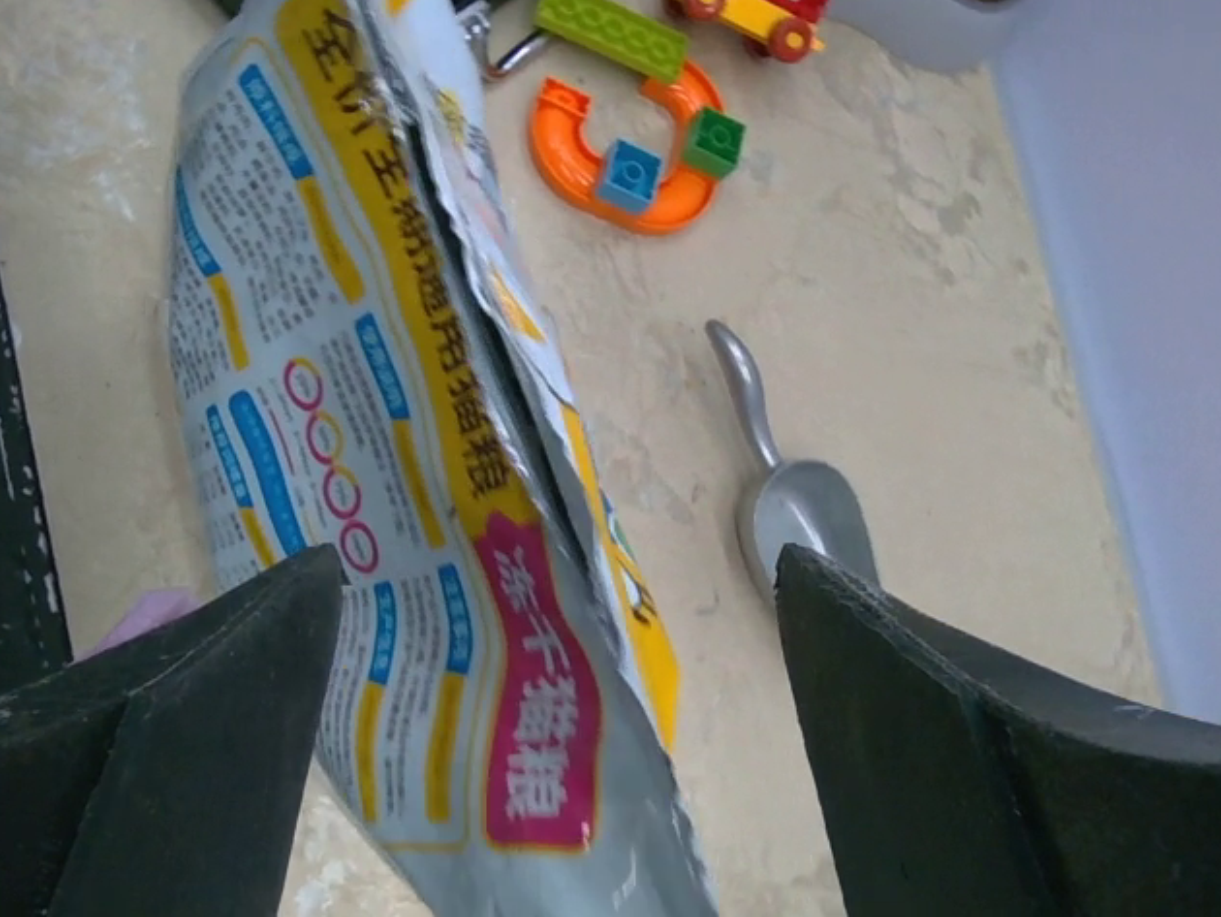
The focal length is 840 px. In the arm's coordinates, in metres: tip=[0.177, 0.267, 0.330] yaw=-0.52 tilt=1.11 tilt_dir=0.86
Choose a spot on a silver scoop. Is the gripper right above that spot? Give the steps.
Silver scoop: pixel (797, 508)
Spot straight below the gripper: (423, 642)
Offset right in the image ≈ 0.259 m
Offset up in the image ≈ 0.091 m
Image right, in the arm's axes = (cos(yaw), sin(yaw)) = (cos(-0.52), sin(-0.52)) = (0.868, -0.497)
Image up, in the arm's axes = (-sin(yaw), cos(yaw)) = (0.497, 0.868)
Move = offset right × image right + offset up × image up = 0.259 × (0.868, -0.497) + 0.091 × (0.497, 0.868) = (0.270, -0.050) m
Goal = tip + move = (0.177, 0.267) + (0.270, -0.050) = (0.447, 0.217) m
Distance to move = √(0.270² + (-0.050)²) = 0.275 m
Lined up (within 0.02 m)? 0.275 ≥ 0.02, so no
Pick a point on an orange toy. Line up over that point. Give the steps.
Orange toy: pixel (568, 161)
Spot straight below the gripper: (423, 642)
Offset right in the image ≈ 0.109 m
Offset up in the image ≈ 0.291 m
Image right, in the arm's axes = (cos(yaw), sin(yaw)) = (cos(-0.52), sin(-0.52)) = (0.868, -0.497)
Image up, in the arm's axes = (-sin(yaw), cos(yaw)) = (0.497, 0.868)
Move = offset right × image right + offset up × image up = 0.109 × (0.868, -0.497) + 0.291 × (0.497, 0.868) = (0.239, 0.198) m
Goal = tip + move = (0.177, 0.267) + (0.239, 0.198) = (0.416, 0.465) m
Distance to move = √(0.239² + 0.198²) = 0.310 m
Lined up before moving (within 0.02 m)? 0.310 ≥ 0.02, so no
